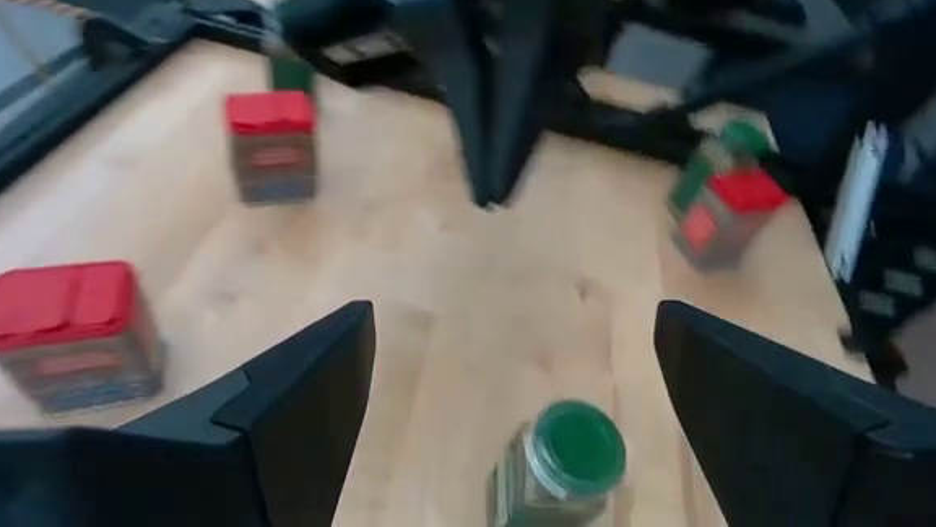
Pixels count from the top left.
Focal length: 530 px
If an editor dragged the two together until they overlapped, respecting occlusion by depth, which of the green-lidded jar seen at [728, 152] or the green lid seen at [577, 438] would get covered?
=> the green-lidded jar
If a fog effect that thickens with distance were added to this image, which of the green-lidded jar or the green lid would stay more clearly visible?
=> the green lid
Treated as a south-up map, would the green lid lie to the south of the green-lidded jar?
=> no
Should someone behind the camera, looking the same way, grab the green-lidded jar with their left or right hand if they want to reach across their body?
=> left
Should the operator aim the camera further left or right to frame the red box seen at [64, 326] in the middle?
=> left
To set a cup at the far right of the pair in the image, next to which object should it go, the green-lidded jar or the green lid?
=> the green-lidded jar
